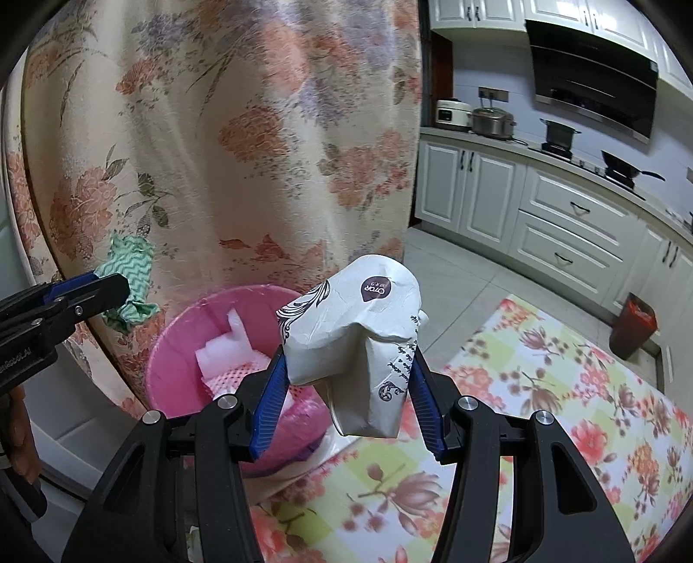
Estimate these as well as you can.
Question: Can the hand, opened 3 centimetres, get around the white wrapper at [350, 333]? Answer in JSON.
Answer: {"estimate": false}

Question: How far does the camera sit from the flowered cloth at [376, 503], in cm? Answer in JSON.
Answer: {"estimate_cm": 19.7}

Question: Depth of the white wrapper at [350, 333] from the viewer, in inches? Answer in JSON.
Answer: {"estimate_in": 3.9}

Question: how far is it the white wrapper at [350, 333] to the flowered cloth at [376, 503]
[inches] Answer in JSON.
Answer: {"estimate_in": 8.6}

